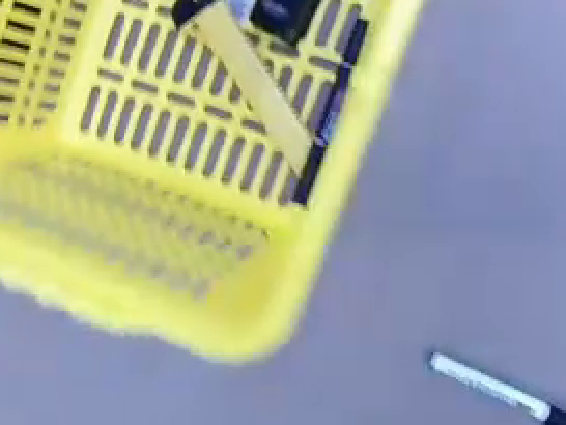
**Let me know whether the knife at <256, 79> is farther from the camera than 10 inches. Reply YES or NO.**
YES.

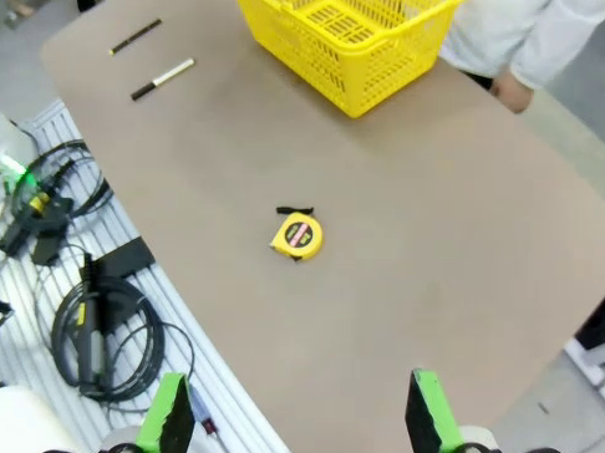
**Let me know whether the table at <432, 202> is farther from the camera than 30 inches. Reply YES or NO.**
NO.

